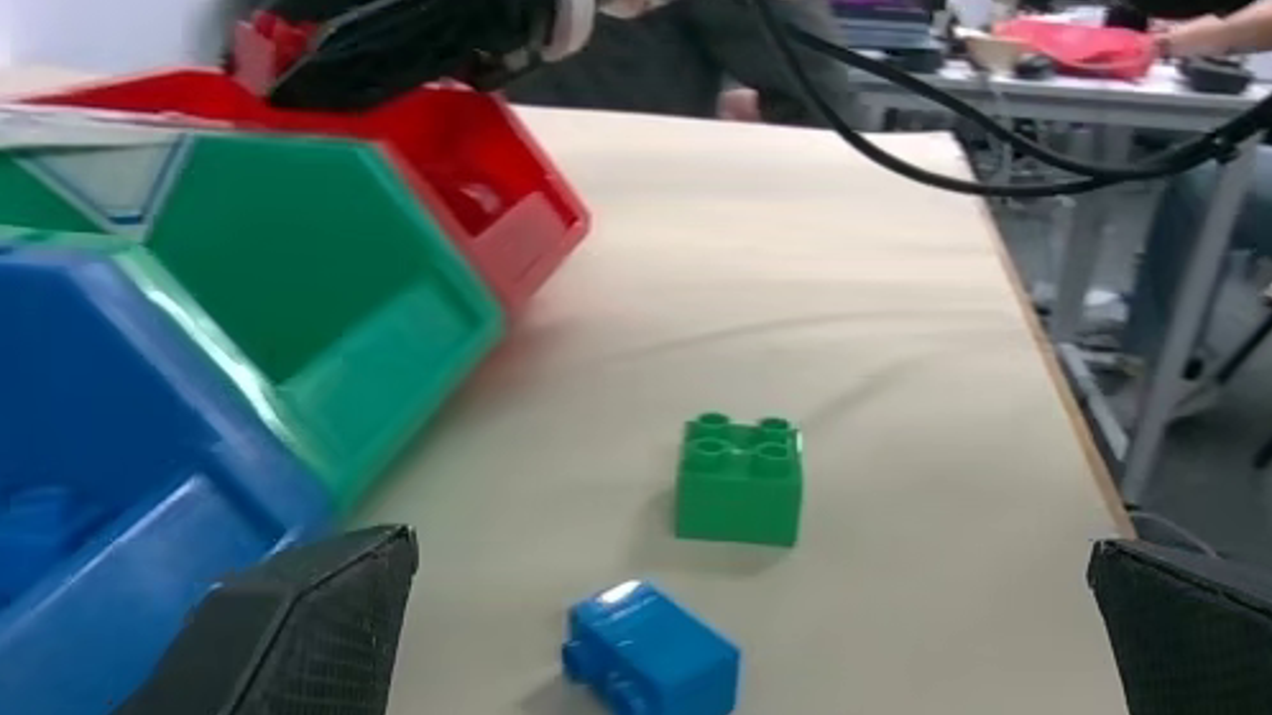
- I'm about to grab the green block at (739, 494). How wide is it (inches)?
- About 1.2 inches, judging by the image.
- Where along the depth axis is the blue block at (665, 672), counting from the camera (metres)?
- Its depth is about 0.192 metres.
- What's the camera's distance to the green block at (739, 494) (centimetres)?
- I'd estimate 25.6 centimetres.
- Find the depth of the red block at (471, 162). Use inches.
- 15.4 inches or so.
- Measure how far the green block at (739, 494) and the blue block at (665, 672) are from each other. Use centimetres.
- roughly 7.5 centimetres
